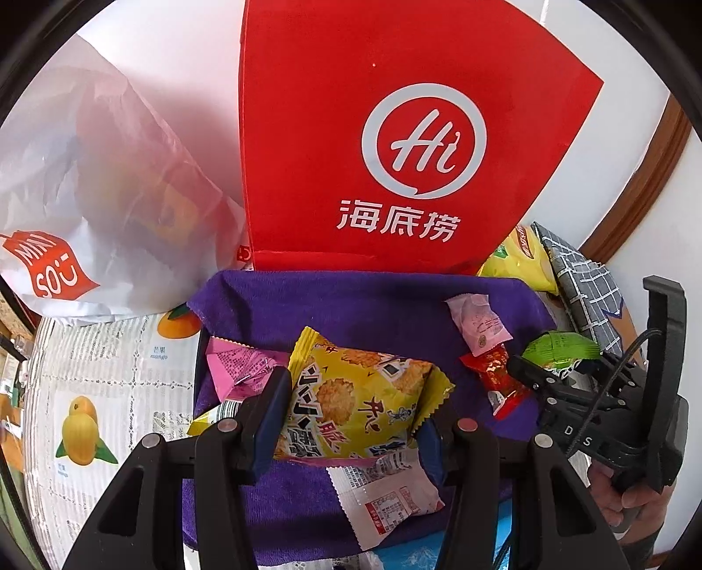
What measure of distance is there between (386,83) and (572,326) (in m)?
0.41

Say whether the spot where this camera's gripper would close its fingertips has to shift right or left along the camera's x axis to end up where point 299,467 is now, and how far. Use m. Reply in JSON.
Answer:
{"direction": "left", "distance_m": 0.033}

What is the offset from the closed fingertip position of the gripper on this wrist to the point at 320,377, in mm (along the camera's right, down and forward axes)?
(-10, -6, -28)

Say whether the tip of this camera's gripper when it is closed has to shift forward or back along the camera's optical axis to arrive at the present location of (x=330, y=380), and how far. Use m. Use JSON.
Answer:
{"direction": "back", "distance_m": 0.030}

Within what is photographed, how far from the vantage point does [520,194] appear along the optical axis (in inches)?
6.75

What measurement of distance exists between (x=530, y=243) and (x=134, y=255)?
1.464 ft

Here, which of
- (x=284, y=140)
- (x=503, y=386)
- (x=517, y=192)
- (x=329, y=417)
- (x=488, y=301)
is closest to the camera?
(x=329, y=417)

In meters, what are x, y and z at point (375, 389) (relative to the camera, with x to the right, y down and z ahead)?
(0.011, 0.032, 0.096)

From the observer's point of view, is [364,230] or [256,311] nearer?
[364,230]

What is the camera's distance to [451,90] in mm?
108

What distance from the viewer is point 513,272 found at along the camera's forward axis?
278 mm

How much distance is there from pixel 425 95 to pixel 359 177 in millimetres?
69

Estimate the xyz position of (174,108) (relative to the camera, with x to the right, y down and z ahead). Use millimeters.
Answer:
(-164, -188, 166)

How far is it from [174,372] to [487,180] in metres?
0.28

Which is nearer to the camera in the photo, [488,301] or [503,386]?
[503,386]

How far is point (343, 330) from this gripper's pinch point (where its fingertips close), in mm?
102

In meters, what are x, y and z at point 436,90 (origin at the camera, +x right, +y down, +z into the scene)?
(0.051, -0.120, 0.109)

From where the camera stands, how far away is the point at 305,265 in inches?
8.72

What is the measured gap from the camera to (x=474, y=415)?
0.20 meters

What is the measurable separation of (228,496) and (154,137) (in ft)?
0.68

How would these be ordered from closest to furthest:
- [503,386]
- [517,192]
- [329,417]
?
[329,417], [517,192], [503,386]

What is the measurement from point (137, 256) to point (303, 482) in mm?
192

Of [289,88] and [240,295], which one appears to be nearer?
[289,88]

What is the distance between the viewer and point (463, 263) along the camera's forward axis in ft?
0.78

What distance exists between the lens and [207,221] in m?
0.19

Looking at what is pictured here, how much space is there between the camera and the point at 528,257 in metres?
0.30

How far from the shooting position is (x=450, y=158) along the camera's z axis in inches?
5.84
